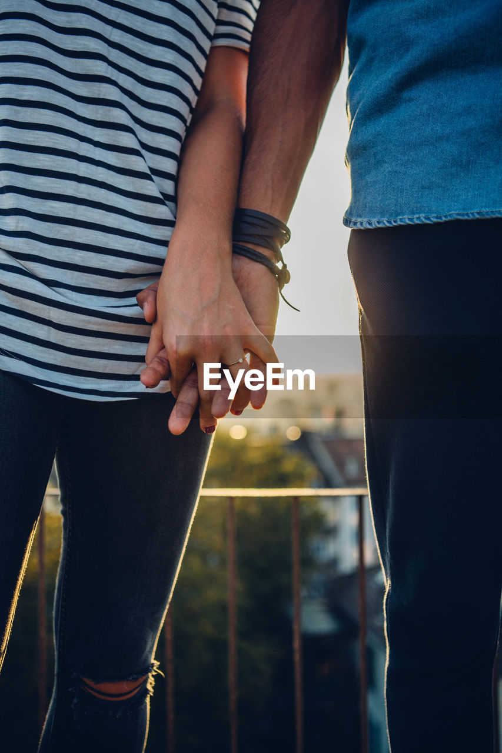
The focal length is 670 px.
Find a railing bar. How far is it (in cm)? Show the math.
Position in the image: (269, 491)
Endpoints: (47, 493), (366, 491)
Span in the image = √((366 - 47)² + (493 - 491)²) = 319 px
Physical span ≈ 51.8 cm
Depth = focal length × physical span / span in the image = 670 × 51.8 / 319 = 108.8 cm
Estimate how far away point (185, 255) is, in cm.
47.7
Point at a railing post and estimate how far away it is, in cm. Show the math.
Position in the image: (42, 619)
Endpoints: (42, 506), (42, 727)
Span in the image = 727 - 506 = 221 px
Physical span ≈ 40.0 cm
Depth = focal length × physical span / span in the image = 670 × 40.0 / 221 = 121.3 cm
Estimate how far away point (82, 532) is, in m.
0.515
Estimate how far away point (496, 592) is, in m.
0.413
